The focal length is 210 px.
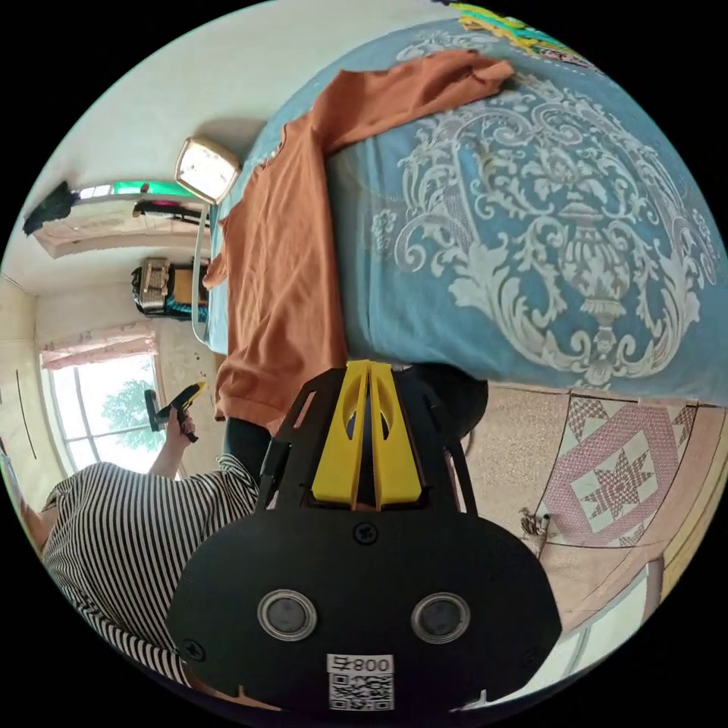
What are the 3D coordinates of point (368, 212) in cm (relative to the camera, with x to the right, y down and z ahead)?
(0.1, -21.5, 24.6)

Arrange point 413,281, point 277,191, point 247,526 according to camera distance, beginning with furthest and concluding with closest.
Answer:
point 277,191 → point 413,281 → point 247,526

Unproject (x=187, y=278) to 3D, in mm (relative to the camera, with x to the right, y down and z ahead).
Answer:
(-2008, -1007, 1737)

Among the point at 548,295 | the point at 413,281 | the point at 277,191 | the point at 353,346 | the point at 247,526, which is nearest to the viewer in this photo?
the point at 247,526

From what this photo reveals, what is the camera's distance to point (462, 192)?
165mm

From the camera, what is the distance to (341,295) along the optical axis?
28.8cm

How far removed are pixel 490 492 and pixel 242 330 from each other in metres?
1.061

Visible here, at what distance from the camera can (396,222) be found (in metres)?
0.221

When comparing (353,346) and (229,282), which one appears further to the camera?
(229,282)

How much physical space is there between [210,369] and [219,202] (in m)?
2.512

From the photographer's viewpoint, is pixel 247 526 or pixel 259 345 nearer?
pixel 247 526

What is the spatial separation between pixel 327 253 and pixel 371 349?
15.4cm

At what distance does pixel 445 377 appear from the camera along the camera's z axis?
0.221m

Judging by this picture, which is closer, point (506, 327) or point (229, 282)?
point (506, 327)

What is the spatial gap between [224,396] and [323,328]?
36.3 cm

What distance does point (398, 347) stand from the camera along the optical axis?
0.791 feet

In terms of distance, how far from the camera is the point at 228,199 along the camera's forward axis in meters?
0.723

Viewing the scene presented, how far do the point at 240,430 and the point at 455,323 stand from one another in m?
0.521

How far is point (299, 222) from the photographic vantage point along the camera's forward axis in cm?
34.0

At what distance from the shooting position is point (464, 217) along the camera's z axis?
170mm

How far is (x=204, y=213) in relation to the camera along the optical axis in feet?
2.696

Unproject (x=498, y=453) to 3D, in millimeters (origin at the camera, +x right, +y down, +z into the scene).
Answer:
(483, 309, 658)

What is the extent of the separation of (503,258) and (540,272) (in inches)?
1.42
